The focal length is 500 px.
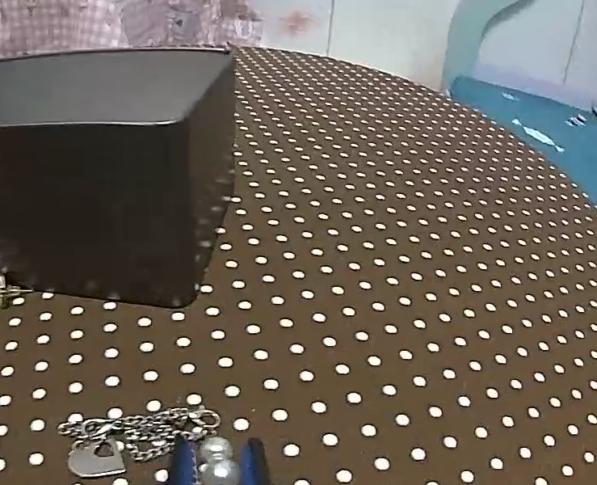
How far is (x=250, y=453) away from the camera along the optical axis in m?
0.11

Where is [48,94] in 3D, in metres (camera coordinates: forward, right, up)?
(0.155, -0.085, 0.055)

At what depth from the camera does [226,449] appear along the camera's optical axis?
0.12m

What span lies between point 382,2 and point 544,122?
23.60 inches

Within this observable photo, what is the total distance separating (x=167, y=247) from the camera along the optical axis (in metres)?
0.16

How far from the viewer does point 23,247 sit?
16.1 cm

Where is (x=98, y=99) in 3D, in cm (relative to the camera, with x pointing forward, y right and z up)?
(14.9, -6.3, 4.9)

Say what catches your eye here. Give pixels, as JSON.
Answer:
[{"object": "pearl string", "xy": [217, 478]}]

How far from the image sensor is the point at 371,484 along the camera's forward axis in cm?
12.3

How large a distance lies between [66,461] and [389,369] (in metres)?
0.10

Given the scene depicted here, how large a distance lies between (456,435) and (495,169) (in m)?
0.21

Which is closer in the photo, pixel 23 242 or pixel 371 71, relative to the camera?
pixel 23 242

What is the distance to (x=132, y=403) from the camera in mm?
135

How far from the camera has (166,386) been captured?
0.14 m

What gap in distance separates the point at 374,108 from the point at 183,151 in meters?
0.25

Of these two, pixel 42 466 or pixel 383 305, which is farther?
pixel 383 305

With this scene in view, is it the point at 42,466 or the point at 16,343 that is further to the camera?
the point at 16,343

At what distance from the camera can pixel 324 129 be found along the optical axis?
1.034 ft
